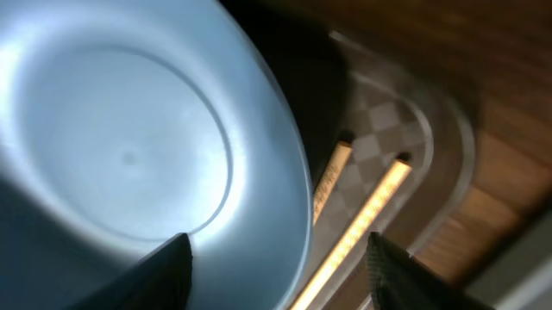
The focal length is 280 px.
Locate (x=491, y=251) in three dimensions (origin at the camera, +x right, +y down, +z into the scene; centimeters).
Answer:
(11.4, 5.1, 14.5)

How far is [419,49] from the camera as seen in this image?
0.116 meters

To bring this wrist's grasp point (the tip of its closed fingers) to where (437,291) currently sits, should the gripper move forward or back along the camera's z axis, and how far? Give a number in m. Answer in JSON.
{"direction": "back", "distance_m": 0.037}

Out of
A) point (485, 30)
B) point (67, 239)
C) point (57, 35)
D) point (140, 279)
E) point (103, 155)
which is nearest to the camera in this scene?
point (140, 279)

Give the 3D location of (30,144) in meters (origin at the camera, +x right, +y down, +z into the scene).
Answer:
(-0.139, -0.005, 0.158)

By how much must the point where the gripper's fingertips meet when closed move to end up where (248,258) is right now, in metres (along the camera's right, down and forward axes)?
(-0.012, 0.016, 0.042)

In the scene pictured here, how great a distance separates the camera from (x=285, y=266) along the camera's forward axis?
111 mm

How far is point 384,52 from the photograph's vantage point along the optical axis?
11.6cm

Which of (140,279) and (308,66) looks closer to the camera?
(140,279)

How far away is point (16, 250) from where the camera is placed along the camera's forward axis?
6.39 inches

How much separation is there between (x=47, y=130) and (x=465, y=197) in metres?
0.224

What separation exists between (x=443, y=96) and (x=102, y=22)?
153 mm

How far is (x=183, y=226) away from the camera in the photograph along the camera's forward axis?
0.543 feet

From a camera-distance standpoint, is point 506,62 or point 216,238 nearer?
point 506,62

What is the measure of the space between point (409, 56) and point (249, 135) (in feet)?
0.251

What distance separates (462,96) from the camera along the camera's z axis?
12.1 centimetres

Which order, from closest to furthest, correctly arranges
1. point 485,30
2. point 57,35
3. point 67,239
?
point 485,30
point 57,35
point 67,239

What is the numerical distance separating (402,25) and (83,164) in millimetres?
177

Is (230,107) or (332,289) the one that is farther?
(332,289)

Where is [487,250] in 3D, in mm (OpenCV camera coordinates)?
(113, 51, 146)

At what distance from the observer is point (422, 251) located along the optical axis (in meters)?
0.153

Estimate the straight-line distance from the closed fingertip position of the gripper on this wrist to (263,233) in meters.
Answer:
0.037

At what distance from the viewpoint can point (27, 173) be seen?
0.166 meters

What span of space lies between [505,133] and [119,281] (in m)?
0.157

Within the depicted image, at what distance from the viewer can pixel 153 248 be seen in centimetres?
17.6

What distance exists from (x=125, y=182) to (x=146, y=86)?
6.0 centimetres

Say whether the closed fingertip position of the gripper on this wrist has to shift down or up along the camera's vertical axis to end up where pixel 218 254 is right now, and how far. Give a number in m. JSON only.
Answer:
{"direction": "down", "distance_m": 0.021}
